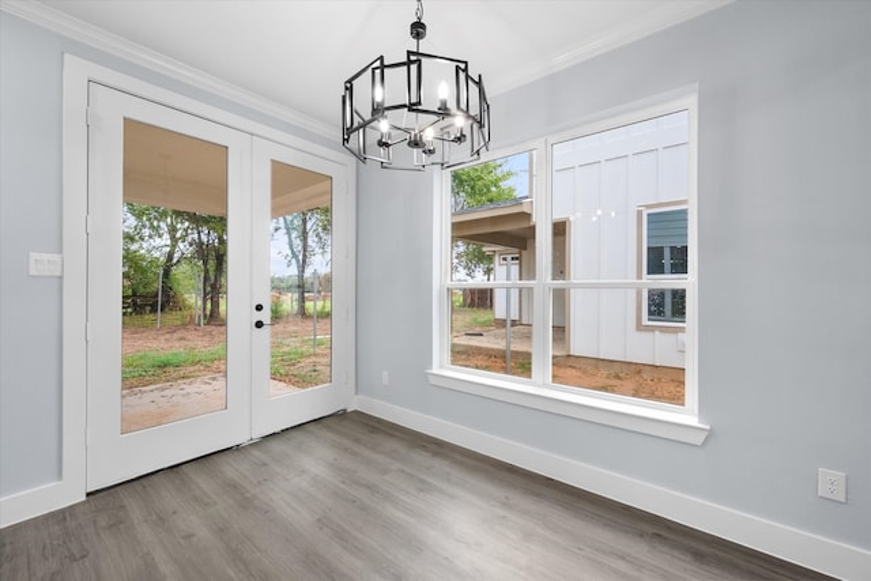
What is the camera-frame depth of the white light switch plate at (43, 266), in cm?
211.9
